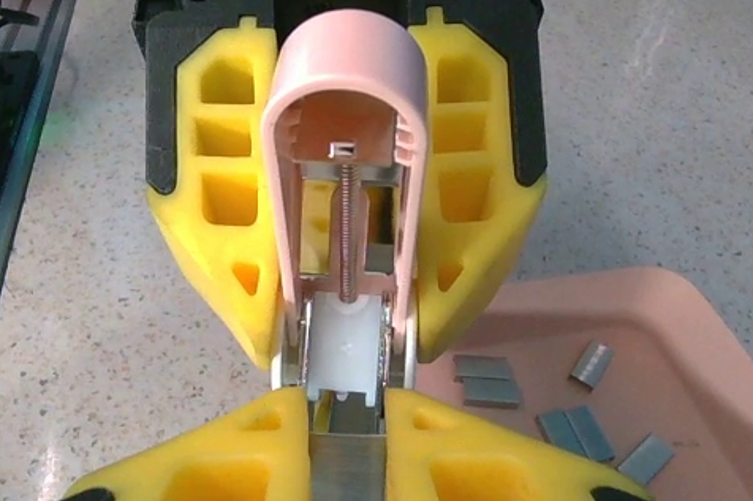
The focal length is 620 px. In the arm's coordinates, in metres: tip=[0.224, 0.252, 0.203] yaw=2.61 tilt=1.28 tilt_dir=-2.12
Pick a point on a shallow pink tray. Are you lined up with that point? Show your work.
Shallow pink tray: pixel (745, 487)
Spot straight below the gripper: (347, 443)
Gap right in the picture: about 0.184 m
Gap up in the picture: about 0.066 m (as if seen from straight overhead; perspective puts the point's pixel below the landing spot)
Picture right, in the arm's axes = (cos(yaw), sin(yaw)) = (cos(2.61), sin(2.61)) = (-0.862, 0.507)
Picture up, in the arm's axes = (-sin(yaw), cos(yaw)) = (-0.507, -0.862)
Move = gap right * picture right + gap up * picture up = 0.184 * (-0.862, 0.507) + 0.066 * (-0.507, -0.862) = (-0.192, 0.036) m
Goal = tip + move = (0.224, 0.252) + (-0.192, 0.036) = (0.032, 0.288) m
Distance to move = sqrt((-0.192)^2 + 0.036^2) = 0.195 m
Lined up (within 0.02 m)? 0.195 >= 0.02, so no
